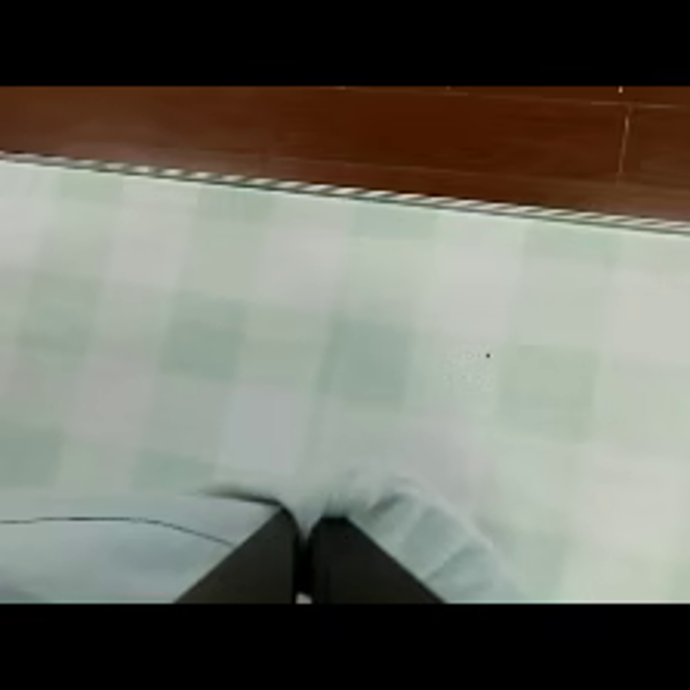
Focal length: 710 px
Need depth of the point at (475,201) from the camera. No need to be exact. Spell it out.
thirty-two centimetres
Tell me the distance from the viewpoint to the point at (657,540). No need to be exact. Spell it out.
twenty-eight centimetres
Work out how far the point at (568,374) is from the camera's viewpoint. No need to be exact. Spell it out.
twenty-nine centimetres
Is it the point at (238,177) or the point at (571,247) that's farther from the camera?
the point at (238,177)
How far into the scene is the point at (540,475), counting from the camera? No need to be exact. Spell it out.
twenty-nine centimetres
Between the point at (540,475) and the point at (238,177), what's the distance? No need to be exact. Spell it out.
nineteen centimetres
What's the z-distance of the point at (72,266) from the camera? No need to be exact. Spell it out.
thirty-five centimetres
